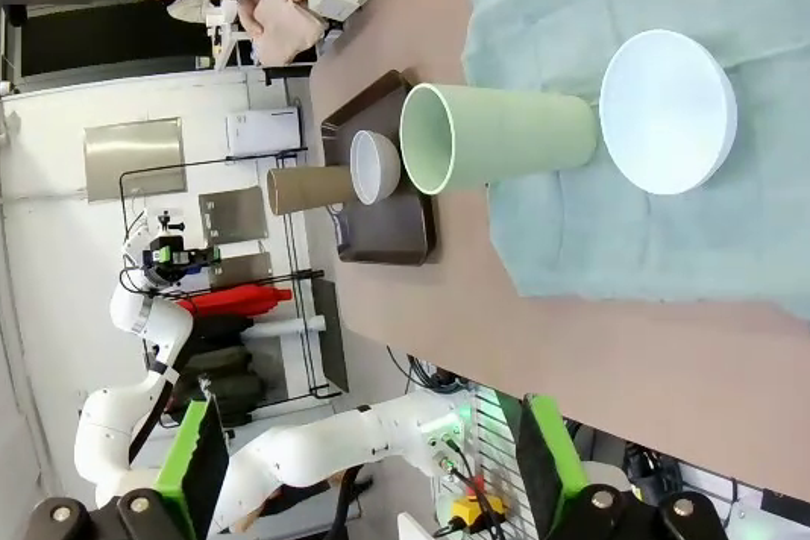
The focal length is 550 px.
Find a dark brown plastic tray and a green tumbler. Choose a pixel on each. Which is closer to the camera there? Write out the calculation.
Dark brown plastic tray: pixel (392, 231), depth ≈ 90.0 cm
Green tumbler: pixel (469, 137), depth ≈ 38.3 cm
Comparison: 38.3 < 90.0
Answer: green tumbler
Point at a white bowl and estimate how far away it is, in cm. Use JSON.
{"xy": [668, 105], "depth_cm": 32.1}
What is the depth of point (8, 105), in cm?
407.1
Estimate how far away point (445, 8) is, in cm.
64.2
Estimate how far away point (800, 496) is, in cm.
28.9
